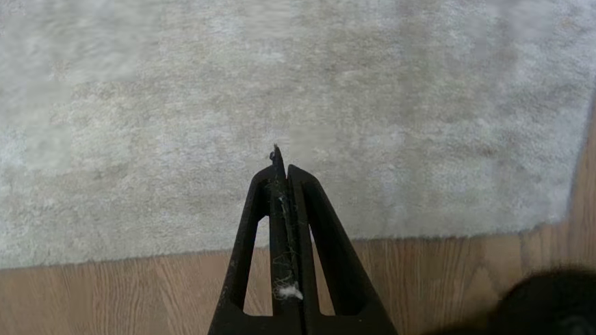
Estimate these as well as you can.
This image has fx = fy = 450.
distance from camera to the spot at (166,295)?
Close to 0.540 m.
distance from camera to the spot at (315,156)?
Close to 0.485 m.
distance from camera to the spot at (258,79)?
Close to 0.456 m.
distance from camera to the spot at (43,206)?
Close to 0.483 m.
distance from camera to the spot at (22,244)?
Close to 0.497 m.
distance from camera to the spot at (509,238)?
Close to 0.551 m.
